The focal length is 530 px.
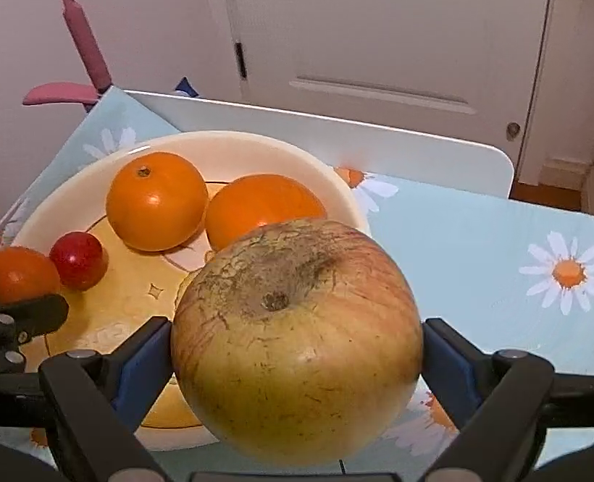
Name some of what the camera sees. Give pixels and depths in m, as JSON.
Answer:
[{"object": "daisy tablecloth", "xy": [540, 260], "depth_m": 0.285}, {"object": "plate", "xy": [344, 195], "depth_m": 0.285}, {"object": "large yellow-red apple", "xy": [297, 336], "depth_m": 0.114}]

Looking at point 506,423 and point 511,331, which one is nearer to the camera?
point 506,423

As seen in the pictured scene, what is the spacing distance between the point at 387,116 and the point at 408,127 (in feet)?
0.206

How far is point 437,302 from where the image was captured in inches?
10.91

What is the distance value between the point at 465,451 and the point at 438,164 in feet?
0.876

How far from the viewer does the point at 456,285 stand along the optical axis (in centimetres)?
28.3

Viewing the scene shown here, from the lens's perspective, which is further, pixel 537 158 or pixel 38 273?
pixel 537 158

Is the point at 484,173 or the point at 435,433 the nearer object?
the point at 435,433

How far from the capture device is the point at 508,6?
102.6 cm

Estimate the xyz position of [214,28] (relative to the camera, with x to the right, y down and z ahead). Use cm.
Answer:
(-21.7, -55.9, 133.9)

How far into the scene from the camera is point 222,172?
335 millimetres

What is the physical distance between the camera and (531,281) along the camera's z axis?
0.279 meters

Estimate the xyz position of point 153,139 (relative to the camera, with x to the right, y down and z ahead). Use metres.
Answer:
(-0.099, -0.070, 0.360)

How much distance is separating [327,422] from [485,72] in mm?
1224

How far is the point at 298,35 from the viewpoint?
1.285 m

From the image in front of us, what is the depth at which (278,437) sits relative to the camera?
11.6cm

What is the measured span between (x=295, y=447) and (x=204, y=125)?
0.277 metres

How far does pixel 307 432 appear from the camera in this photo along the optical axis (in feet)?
0.376
